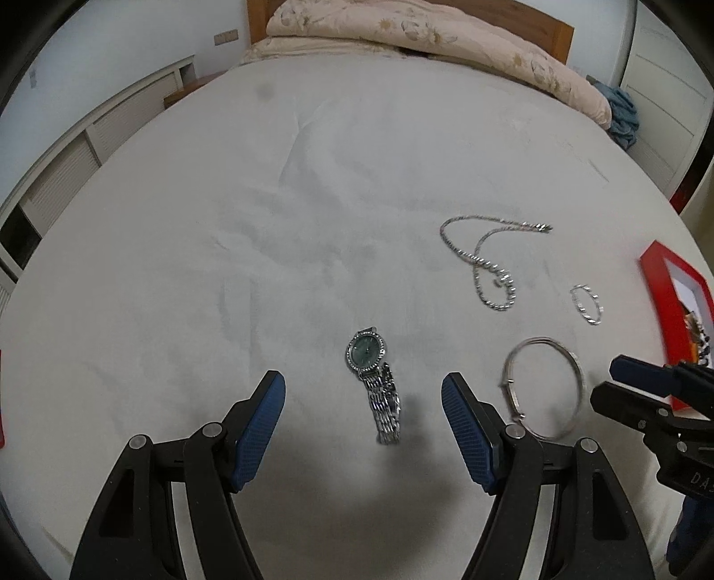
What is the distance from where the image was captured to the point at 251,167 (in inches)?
10.29

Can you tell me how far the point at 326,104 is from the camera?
0.374 meters

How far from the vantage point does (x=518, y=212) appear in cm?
23.3

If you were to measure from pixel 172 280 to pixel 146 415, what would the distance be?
108mm

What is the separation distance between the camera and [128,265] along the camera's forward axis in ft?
0.629

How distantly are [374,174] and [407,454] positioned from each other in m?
0.241

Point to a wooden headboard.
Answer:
[559, 38]

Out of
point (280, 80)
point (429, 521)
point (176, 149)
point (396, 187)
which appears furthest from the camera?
point (280, 80)

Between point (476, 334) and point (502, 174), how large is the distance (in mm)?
223

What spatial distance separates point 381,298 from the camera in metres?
0.177

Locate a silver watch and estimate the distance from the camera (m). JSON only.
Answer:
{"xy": [372, 383], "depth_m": 0.149}

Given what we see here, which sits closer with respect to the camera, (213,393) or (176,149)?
(213,393)

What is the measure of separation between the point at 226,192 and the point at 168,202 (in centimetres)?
8.2

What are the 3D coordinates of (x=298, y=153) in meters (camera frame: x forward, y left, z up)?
(0.276, 0.073, 0.172)

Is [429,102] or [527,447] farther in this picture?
[429,102]

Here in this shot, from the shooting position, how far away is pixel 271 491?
11.4 centimetres

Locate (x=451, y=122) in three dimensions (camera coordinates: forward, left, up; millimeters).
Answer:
(348, -140, 285)

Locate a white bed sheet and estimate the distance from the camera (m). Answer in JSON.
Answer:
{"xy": [222, 267], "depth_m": 0.188}

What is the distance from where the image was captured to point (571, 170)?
0.314 metres

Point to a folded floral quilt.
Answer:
[424, 35]

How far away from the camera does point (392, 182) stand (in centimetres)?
24.4
